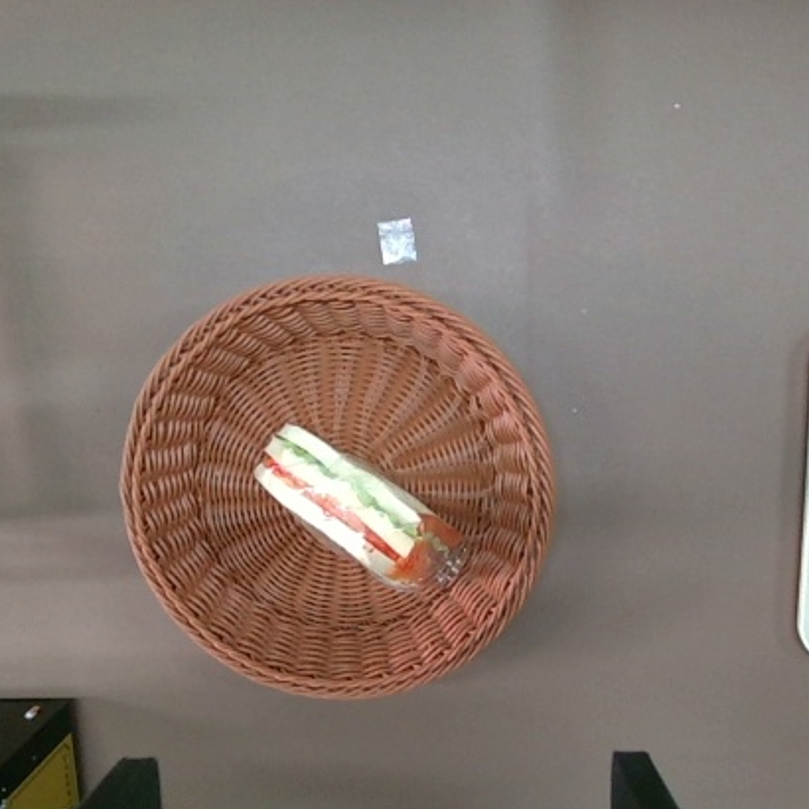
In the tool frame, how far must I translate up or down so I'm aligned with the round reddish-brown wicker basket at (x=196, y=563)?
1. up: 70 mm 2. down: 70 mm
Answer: 2. down: 70 mm
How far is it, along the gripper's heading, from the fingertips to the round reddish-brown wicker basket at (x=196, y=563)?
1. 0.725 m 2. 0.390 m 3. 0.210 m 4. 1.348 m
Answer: 2. 0.390 m
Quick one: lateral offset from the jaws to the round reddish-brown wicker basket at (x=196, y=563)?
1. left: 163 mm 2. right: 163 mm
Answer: 1. left: 163 mm
